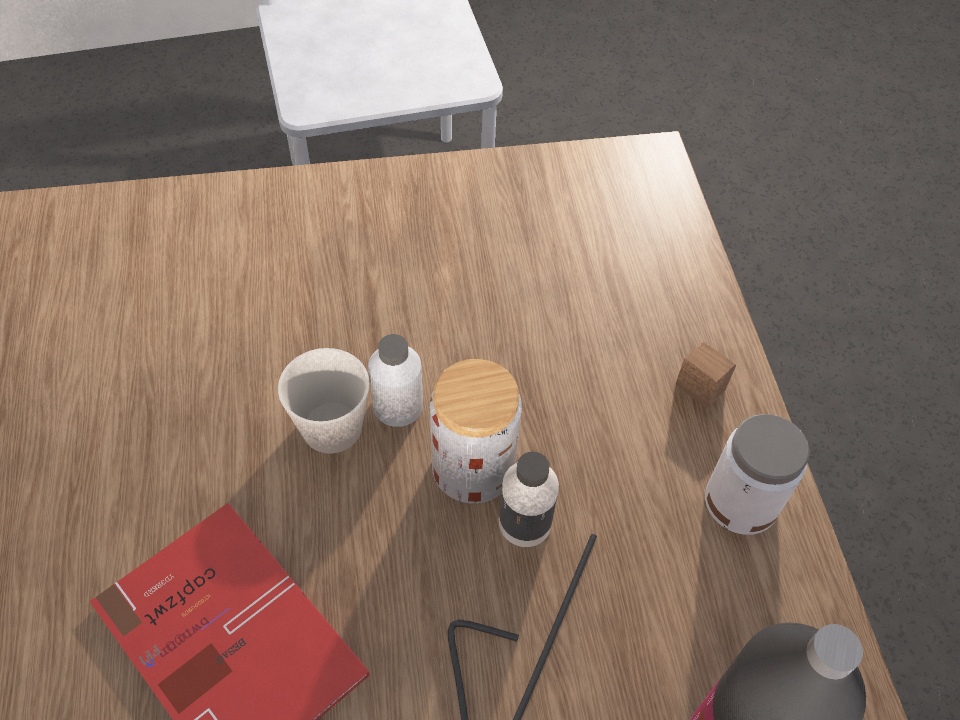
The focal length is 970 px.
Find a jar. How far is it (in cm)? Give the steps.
Position in the image: (474, 429)
Opposite edges: (431, 431), (518, 431)
Size in the image = 518 - 431 = 87 px
Real size ≈ 8.1 cm
Depth = focal length · real size / size in the image = 970 · 8.1 / 87 = 90.3 cm
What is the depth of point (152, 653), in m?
0.894
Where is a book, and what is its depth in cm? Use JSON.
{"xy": [227, 630], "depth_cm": 90.7}
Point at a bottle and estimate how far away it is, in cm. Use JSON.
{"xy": [791, 677], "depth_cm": 63.3}
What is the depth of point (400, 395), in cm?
100.1
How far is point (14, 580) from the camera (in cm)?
94.3
